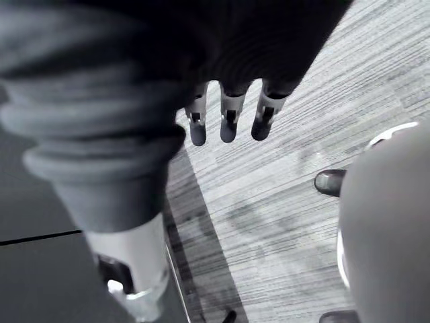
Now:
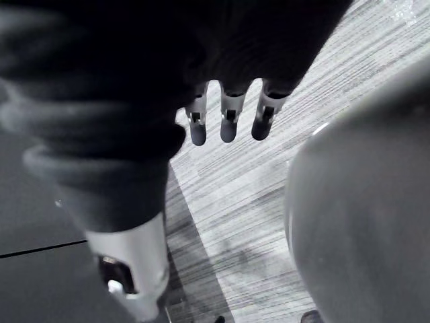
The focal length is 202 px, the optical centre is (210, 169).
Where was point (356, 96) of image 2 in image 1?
[403, 85]
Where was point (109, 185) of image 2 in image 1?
on the gripper
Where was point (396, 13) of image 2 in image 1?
out of view
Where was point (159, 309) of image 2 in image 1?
on the gripper
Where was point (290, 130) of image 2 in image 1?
[324, 119]
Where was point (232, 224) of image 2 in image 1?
[251, 217]
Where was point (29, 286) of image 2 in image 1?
[39, 275]
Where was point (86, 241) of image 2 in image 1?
hidden
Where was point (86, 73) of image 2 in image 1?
on the gripper
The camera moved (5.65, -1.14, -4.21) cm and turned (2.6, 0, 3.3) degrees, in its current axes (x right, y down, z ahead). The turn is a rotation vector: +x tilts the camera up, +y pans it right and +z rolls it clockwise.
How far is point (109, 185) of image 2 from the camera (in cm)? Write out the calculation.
Match in image 1: it moves with the camera, so can't triangulate
Estimated depth ≈ 5.7 cm
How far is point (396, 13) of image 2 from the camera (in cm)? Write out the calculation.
Match in image 1: out of view, so can't triangulate
Estimated depth ≈ 42.4 cm
